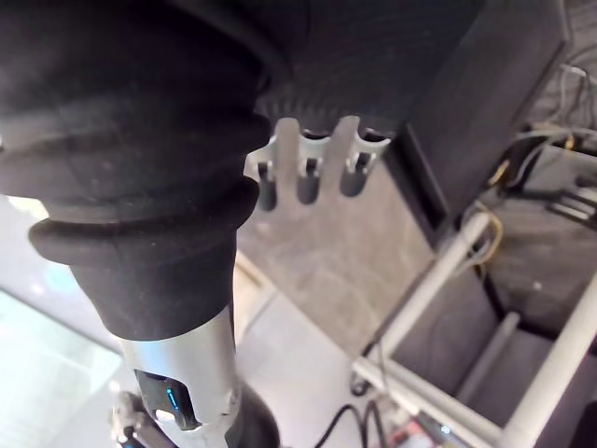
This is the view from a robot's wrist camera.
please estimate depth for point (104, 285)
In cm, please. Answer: 7 centimetres, roughly.
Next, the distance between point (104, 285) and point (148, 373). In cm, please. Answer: Roughly 4 centimetres.
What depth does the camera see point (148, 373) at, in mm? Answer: Maybe 86 millimetres.
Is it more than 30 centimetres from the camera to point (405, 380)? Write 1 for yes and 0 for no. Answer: 1
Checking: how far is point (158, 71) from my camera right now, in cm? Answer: Roughly 4 centimetres.
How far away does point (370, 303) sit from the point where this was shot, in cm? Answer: 26 centimetres, roughly.
